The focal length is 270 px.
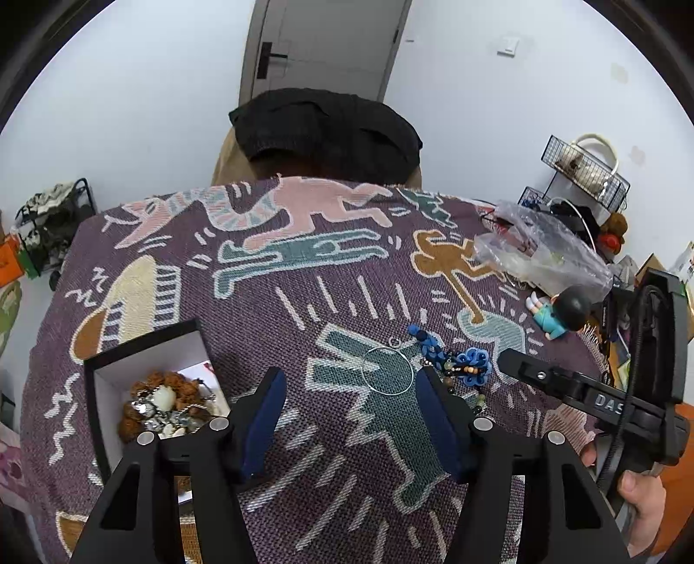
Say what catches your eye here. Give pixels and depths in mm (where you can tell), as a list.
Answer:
- black garment [325,130]: 525 mm
- patterned purple cloth [304,295]: 275 mm
- thin wire hoop [388,371]
- black box [143,347]: 147 mm
- blue knotted ornament [473,367]: 223 mm
- crumpled plastic bag [542,247]: 331 mm

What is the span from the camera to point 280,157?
50.6 cm

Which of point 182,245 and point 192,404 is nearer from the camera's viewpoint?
point 192,404

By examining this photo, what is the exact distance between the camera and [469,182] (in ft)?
3.211

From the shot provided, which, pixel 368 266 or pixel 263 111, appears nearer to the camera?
pixel 368 266

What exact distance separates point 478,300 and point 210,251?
35.1 centimetres

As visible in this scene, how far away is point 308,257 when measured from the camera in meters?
0.315

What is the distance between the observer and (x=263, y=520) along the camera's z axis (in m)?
0.131

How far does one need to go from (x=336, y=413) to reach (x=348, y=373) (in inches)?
1.52

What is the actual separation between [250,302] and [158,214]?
0.234 metres

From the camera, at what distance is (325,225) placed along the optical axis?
37.2 centimetres

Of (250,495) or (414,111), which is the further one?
(414,111)

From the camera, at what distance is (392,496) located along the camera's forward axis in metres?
0.160

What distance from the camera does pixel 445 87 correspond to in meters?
0.906

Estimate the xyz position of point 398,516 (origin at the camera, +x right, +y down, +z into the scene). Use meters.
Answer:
(0.037, 0.160, 0.149)

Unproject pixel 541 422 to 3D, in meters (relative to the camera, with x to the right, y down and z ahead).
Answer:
(0.214, 0.134, 0.217)

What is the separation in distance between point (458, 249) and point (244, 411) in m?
0.405

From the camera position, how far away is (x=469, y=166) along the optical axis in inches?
37.55
